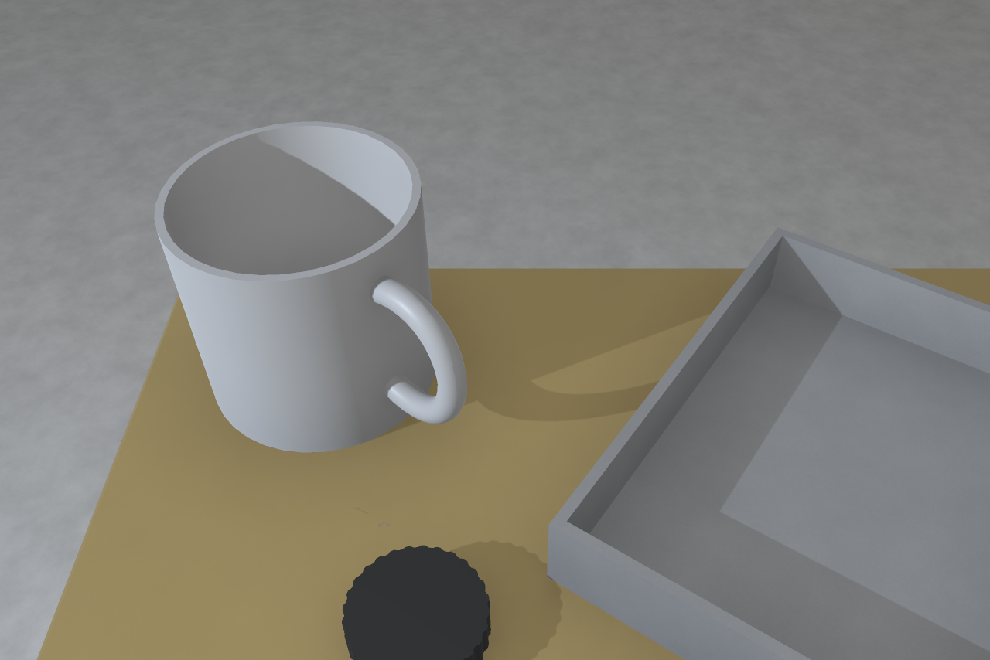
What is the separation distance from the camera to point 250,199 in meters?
0.363

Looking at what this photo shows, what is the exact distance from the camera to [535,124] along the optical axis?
209.3cm

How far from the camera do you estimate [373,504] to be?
331mm

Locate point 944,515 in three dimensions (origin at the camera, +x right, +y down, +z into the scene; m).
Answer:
(0.154, 0.064, 0.319)

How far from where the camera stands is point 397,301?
11.67 inches

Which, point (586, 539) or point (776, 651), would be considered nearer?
point (776, 651)

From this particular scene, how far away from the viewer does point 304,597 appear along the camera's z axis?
1.001 ft

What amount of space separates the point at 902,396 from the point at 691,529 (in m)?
0.107

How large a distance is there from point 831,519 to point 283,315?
0.197 metres

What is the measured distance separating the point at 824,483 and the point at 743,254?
149.0 centimetres

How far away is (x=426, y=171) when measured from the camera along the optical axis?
197.3cm

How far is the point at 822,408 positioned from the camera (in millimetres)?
354

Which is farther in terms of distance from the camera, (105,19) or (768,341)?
(105,19)

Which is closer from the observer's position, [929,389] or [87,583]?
[87,583]

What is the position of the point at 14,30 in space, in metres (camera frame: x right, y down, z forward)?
(-1.272, -0.793, 2.462)

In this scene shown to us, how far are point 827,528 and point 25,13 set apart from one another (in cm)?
277.4

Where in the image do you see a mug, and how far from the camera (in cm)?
(320, 323), 30.3 cm

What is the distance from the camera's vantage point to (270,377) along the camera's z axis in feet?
1.047
